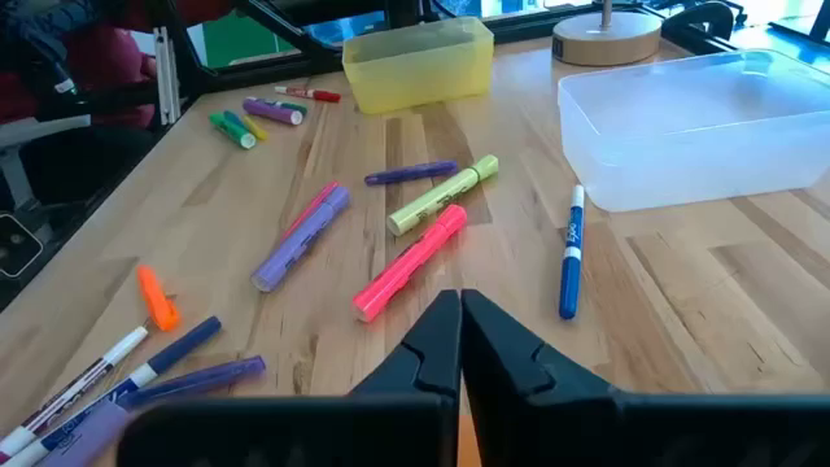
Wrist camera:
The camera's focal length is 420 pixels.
Prompt: With the picture turned half a revolution, where would the gripper lie relative to the purple marker at <269, 274>, right or left?
Response: left

Prompt: For someone facing the camera, would it be right to tell them the blue-ended marker at <572, 258> is on their right compared to the purple marker at <269, 274>?
Response: no

